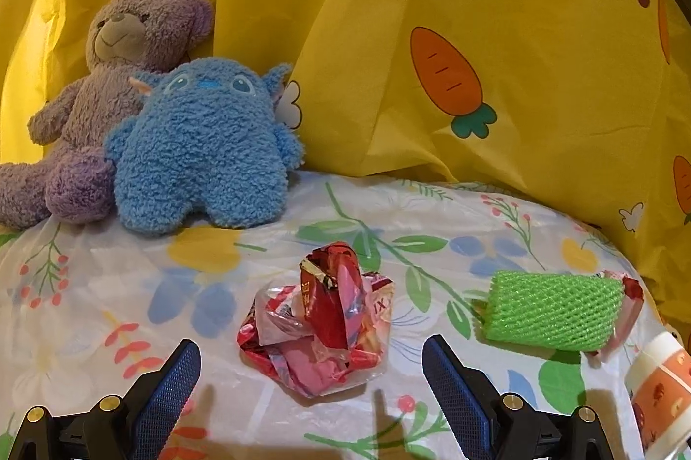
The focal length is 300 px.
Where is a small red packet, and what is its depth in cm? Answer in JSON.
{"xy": [319, 335], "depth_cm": 12.7}
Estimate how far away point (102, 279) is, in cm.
19.8
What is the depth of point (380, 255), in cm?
25.2
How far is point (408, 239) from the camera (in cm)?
27.0
